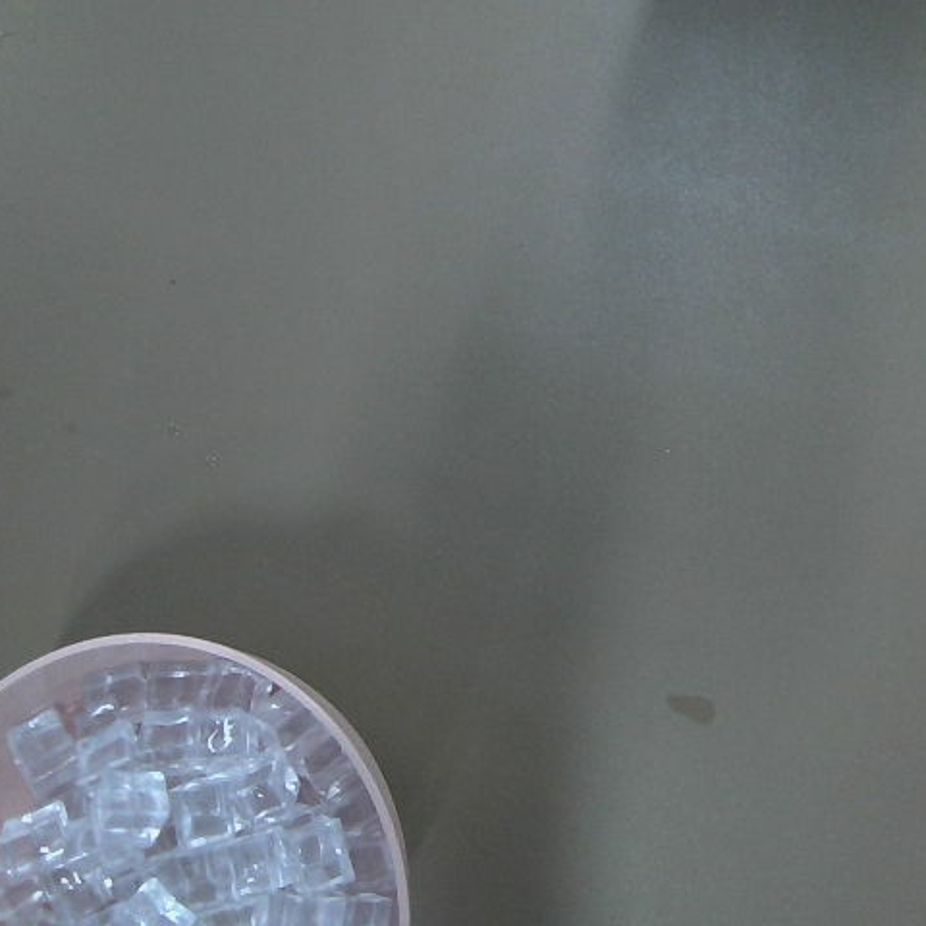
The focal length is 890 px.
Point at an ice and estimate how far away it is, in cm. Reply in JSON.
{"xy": [130, 809], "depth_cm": 35.4}
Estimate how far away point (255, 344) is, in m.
0.443
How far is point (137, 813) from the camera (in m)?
0.353
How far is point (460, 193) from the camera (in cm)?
43.9
